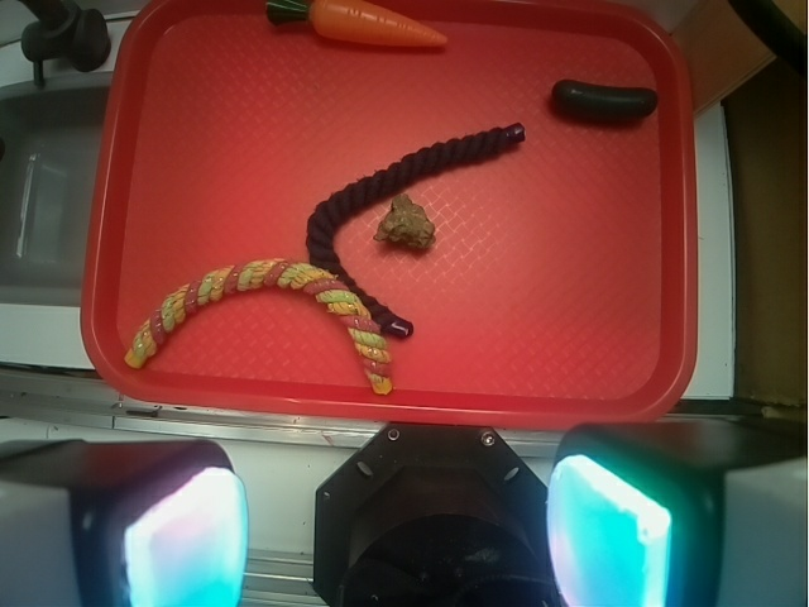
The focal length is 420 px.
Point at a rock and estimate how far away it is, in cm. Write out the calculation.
Location: (406, 224)
Edge pixels: (384, 215), (435, 232)
Size in pixels = √((435 − 384)² + (232 − 215)²) = 54 px
Real size ≈ 3.3 cm
Distance = focal length × real size ÷ size in pixels = 420 × 3.3 ÷ 54 = 25.7 cm
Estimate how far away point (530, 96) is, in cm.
28.4
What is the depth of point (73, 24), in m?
0.278
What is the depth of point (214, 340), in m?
0.282
